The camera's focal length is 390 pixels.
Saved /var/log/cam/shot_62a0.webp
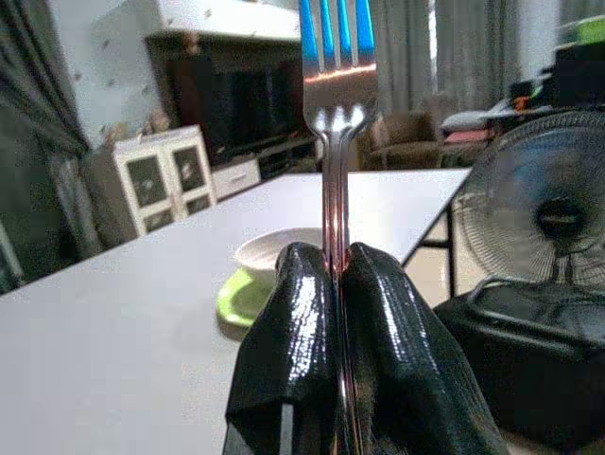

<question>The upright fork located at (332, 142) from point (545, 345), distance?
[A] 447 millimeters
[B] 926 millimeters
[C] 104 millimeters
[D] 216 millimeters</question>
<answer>B</answer>
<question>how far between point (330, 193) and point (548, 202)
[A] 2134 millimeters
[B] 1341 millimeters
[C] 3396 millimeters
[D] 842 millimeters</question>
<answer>D</answer>
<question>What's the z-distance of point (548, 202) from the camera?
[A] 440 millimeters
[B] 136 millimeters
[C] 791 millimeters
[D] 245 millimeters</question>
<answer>C</answer>
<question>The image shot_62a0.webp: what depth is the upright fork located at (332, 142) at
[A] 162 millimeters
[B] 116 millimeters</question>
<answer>B</answer>
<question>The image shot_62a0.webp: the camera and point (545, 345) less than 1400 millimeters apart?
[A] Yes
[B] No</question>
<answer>A</answer>
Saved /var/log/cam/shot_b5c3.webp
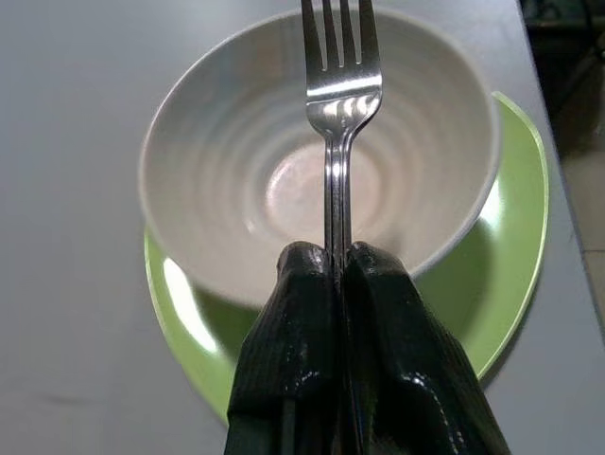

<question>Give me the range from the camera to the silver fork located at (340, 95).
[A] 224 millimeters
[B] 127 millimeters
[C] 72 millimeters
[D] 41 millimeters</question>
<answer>B</answer>
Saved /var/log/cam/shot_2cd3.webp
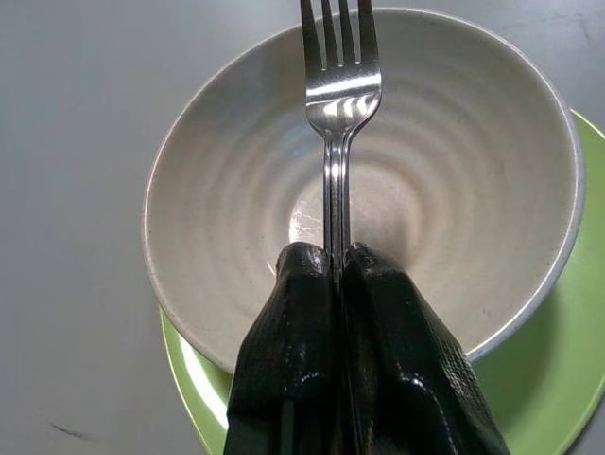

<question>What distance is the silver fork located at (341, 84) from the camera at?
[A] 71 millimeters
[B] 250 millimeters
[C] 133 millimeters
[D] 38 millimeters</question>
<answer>C</answer>
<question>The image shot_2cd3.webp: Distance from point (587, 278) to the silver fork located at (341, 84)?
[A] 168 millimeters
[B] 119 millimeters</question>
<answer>B</answer>
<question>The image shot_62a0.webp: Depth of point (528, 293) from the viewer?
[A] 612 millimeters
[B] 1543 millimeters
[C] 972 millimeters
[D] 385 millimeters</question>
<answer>C</answer>
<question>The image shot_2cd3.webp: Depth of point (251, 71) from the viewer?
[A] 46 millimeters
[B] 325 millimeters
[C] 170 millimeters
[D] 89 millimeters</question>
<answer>C</answer>
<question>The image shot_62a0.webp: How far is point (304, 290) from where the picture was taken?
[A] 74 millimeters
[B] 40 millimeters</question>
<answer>A</answer>
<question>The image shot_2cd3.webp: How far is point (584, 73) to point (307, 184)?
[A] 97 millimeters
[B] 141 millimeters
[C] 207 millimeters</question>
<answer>B</answer>
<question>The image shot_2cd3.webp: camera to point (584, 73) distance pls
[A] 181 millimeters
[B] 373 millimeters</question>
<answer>A</answer>
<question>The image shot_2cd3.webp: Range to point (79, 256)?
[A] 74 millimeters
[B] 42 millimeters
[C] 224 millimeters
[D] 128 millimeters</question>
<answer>C</answer>
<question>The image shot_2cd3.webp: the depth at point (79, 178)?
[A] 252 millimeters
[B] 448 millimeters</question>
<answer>A</answer>
